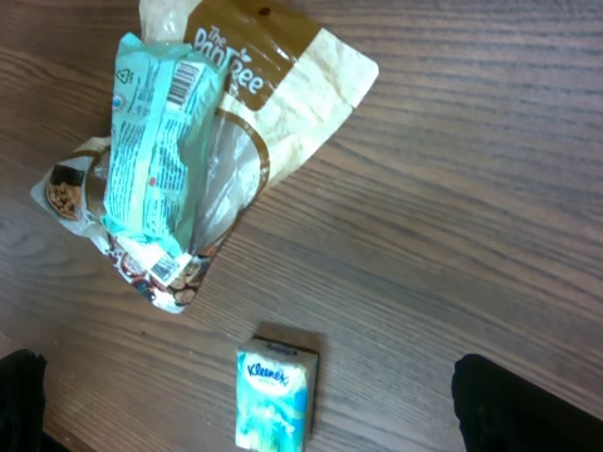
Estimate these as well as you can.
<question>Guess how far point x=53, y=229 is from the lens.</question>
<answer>It's 35 centimetres away.</answer>
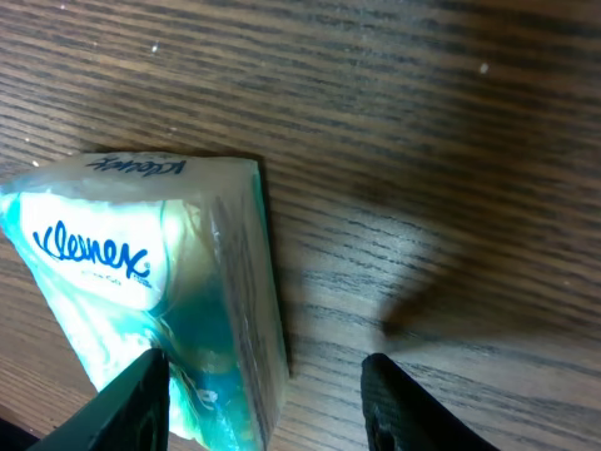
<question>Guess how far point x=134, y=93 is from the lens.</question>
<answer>It's 9 centimetres away.</answer>
